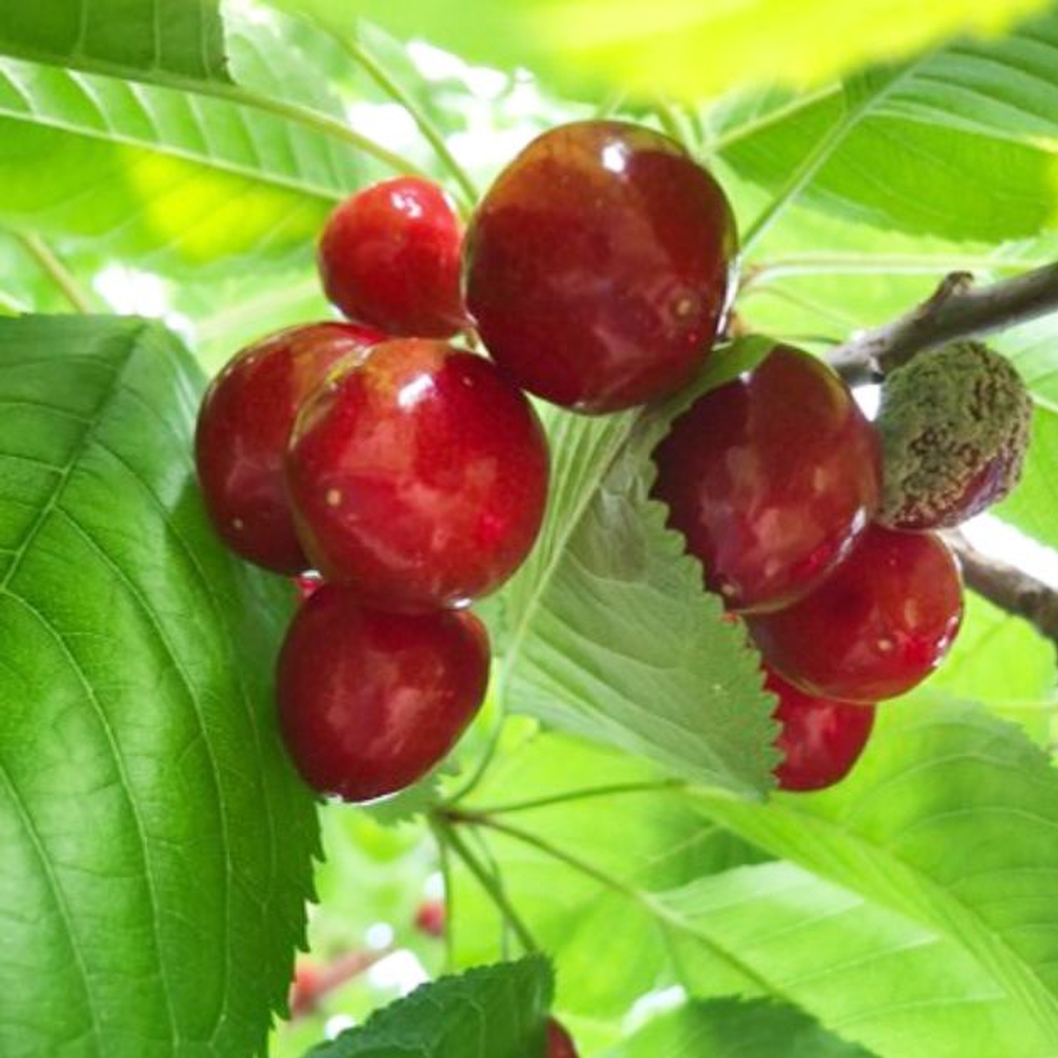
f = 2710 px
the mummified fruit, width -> 1.3 cm
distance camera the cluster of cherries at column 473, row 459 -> 20.8 cm
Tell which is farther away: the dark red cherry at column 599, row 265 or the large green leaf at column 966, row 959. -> the large green leaf
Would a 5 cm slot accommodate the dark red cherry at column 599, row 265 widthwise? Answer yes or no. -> yes
